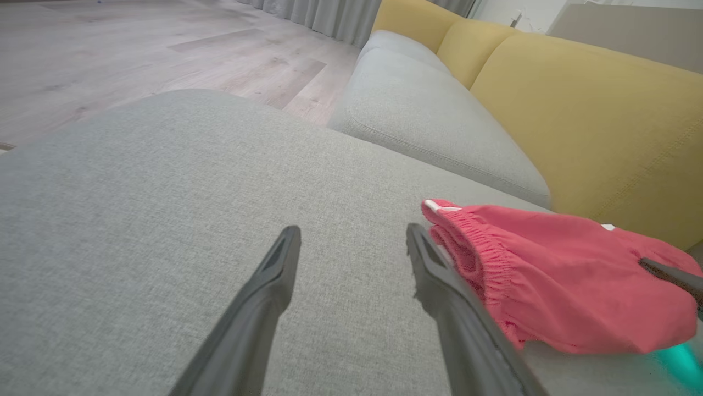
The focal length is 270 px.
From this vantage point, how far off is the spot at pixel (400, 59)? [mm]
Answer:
1160
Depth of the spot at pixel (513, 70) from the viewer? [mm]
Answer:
1081
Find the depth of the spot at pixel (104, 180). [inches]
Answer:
7.8
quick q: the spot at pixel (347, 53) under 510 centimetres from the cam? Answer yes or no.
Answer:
yes
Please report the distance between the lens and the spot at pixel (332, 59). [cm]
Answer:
236.8
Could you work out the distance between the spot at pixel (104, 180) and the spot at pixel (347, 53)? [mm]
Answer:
3068
